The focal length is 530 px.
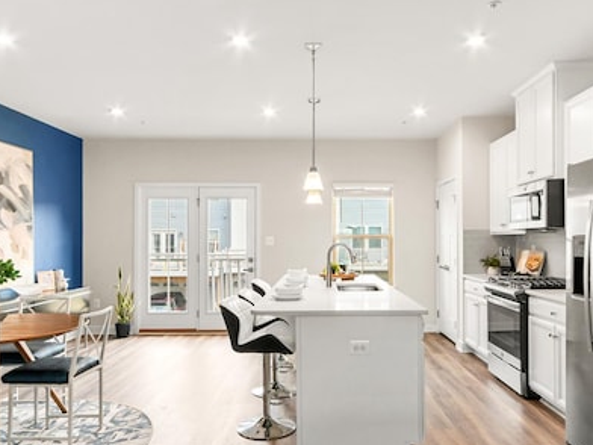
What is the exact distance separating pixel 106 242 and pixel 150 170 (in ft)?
3.82

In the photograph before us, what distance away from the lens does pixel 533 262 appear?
510 cm

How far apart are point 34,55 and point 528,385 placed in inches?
179

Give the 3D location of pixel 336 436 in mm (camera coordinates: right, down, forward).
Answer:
(224, 1207, 2926)

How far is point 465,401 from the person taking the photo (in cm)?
407

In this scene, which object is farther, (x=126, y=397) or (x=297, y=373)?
(x=126, y=397)

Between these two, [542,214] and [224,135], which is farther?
[224,135]

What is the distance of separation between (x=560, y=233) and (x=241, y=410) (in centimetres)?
321

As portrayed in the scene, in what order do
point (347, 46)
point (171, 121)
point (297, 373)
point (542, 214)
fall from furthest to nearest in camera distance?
point (171, 121) > point (542, 214) > point (347, 46) > point (297, 373)

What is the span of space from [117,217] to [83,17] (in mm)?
4228

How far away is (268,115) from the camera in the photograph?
5.84 meters

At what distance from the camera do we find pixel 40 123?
606 cm

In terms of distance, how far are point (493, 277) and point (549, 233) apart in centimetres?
65

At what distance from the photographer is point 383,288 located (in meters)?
4.12

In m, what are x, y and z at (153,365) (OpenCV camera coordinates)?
(-1.47, 1.47, 5.31)

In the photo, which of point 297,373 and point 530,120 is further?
point 530,120

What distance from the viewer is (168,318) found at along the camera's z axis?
7.20 meters

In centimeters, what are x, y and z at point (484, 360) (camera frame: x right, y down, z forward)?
(190, 140, 532)

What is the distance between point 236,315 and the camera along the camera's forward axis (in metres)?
3.19

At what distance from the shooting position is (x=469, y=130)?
234 inches

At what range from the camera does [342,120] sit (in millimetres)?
6077

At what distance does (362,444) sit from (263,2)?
2587mm

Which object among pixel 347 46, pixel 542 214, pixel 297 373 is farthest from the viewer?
pixel 542 214
